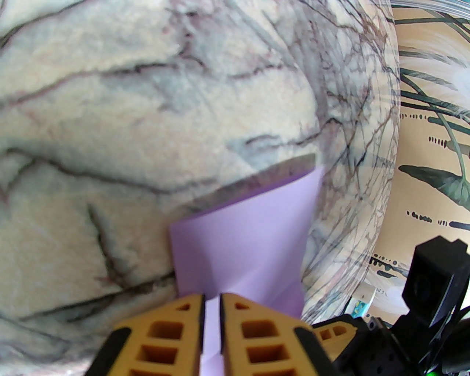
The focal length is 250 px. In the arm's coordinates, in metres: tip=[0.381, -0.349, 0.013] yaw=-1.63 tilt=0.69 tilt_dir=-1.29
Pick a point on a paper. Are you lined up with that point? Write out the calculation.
Paper: pixel (245, 247)
Going straight down, the gripper lands at: (198, 292)
Error right in the image ≈ 0.025 m
Error up in the image ≈ 0.013 m
Image right, in the arm's axes = (cos(yaw), sin(yaw)) = (cos(-1.63), sin(-1.63)) = (-0.059, -0.998)
Image up, in the arm's axes = (-sin(yaw), cos(yaw)) = (0.998, -0.059)
Move = error right × image right + error up × image up = 0.025 × (-0.059, -0.998) + 0.013 × (0.998, -0.059) = (0.011, -0.026) m
Target = tip + move = (0.381, -0.349) + (0.011, -0.026) = (0.392, -0.375) m
Distance to move = √(0.011² + (-0.026)²) = 0.028 m
Lined up (within 0.02 m)? 0.028 ≥ 0.02, so no
